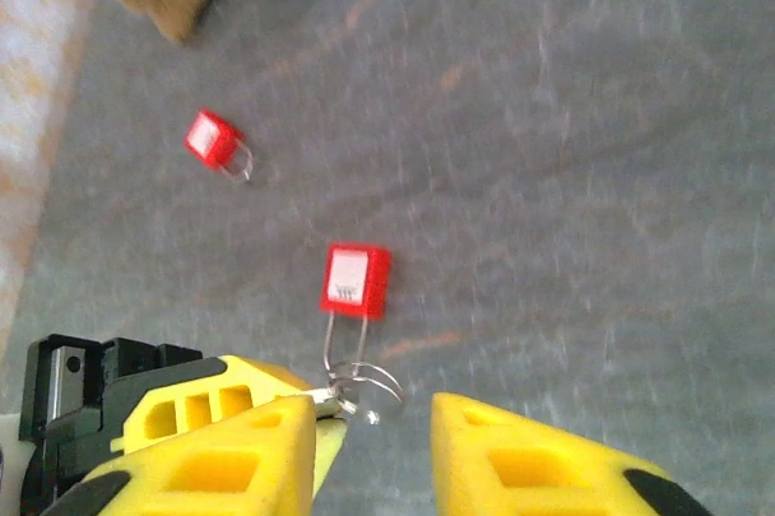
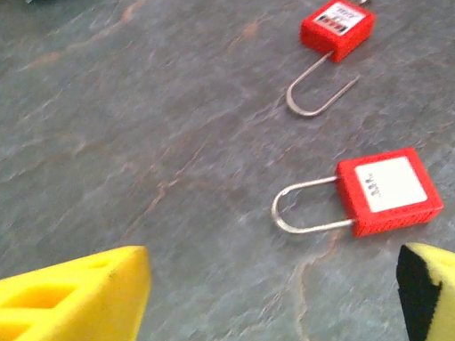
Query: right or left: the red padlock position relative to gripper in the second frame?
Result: right
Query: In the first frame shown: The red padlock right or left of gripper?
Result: left
